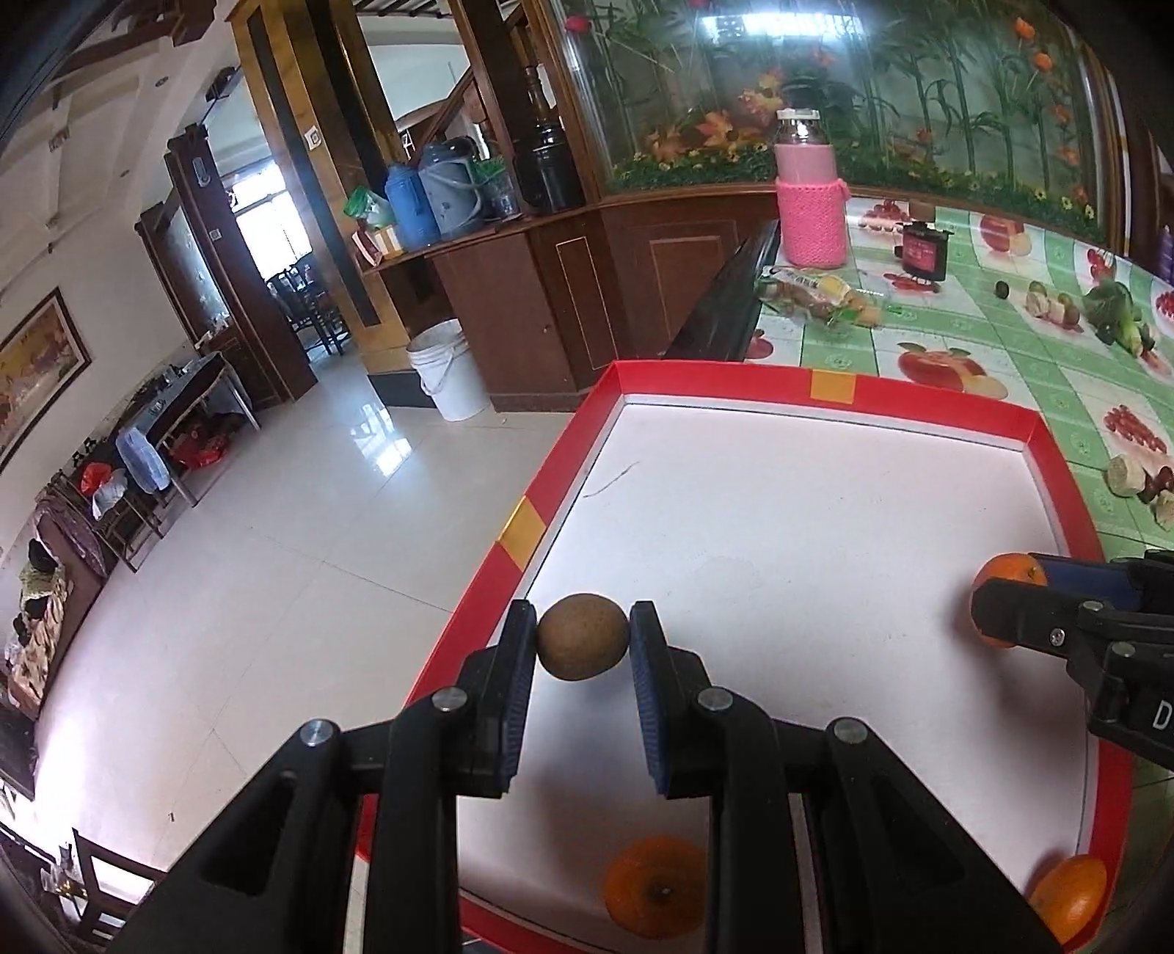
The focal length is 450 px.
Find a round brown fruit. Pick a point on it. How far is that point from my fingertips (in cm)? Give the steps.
Where the fingertips would meet: at (582, 614), depth ≈ 13.1 cm
Round brown fruit: at (585, 627), depth ≈ 11.2 cm
Ahead = object depth − fingertip depth = 11.2 − 13.1 = -1.9 cm
Right of the fingertips ≈ 0.1 cm
Down from the fingertips ≈ -0.1 cm
Total distance = √(ahead² + right² + down²) = √((-1.9)² + 0.1² + (-0.1)²) = 1.9 cm
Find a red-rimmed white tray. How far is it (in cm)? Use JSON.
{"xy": [805, 525], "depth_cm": 17.5}
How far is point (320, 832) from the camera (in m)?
0.044
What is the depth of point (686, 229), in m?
1.152
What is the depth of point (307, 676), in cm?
107.9
